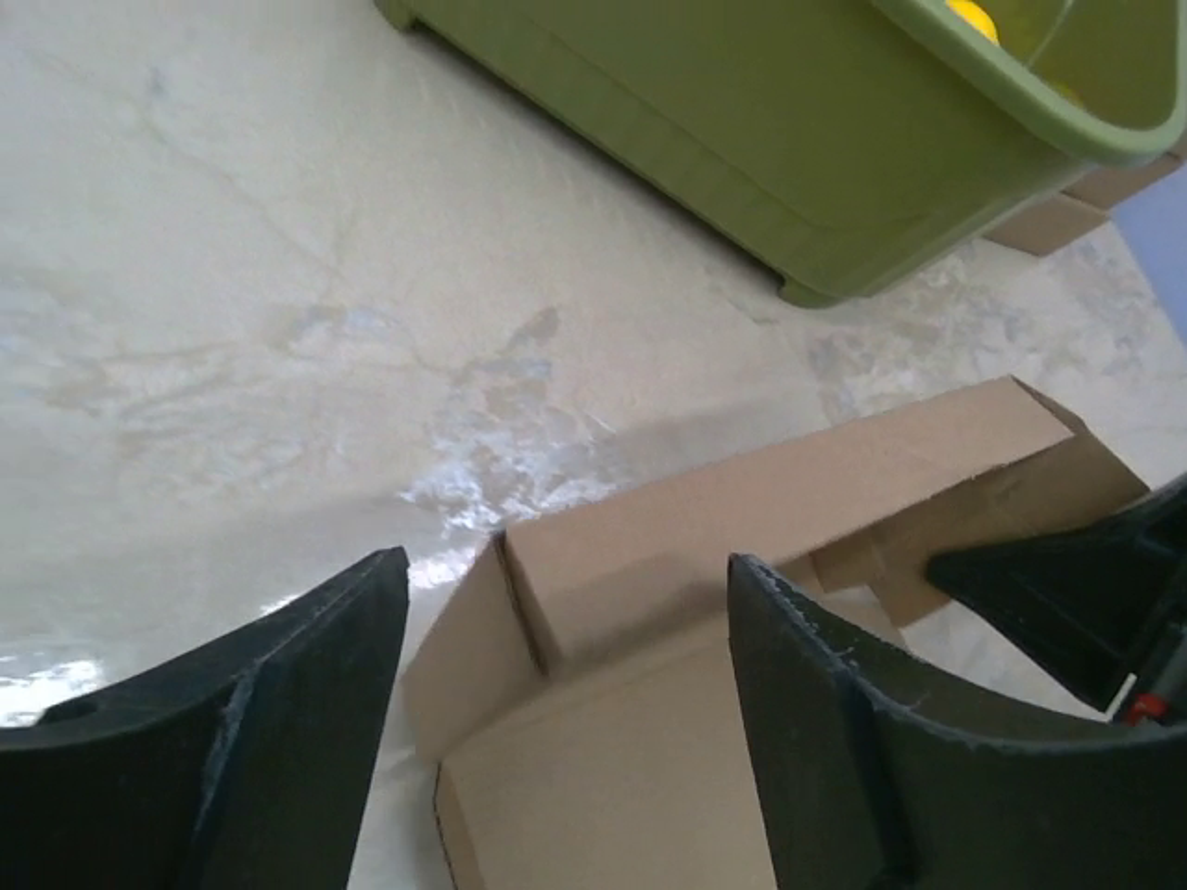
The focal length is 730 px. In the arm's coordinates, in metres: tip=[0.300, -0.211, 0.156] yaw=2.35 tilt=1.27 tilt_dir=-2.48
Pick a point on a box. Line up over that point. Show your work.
Box: pixel (570, 699)
Going straight down, the gripper lands at: (563, 571)
Offset right in the image ~ 0.047 m
Offset up in the image ~ -0.015 m
Image right, in the arm's axes = (cos(yaw), sin(yaw)) = (cos(2.35), sin(2.35)) = (-0.703, 0.711)
Image up, in the arm's axes = (-sin(yaw), cos(yaw)) = (-0.711, -0.703)
Move = offset right * image right + offset up * image up = 0.047 * (-0.703, 0.711) + (-0.015) * (-0.711, -0.703) = (-0.022, 0.044) m
New position = tip + move = (0.300, -0.211) + (-0.022, 0.044) = (0.278, -0.167) m
Length of the move = sqrt((-0.022)**2 + 0.044**2) = 0.049 m
Lined up before moving (within 0.02 m)? 0.049 >= 0.02, so no
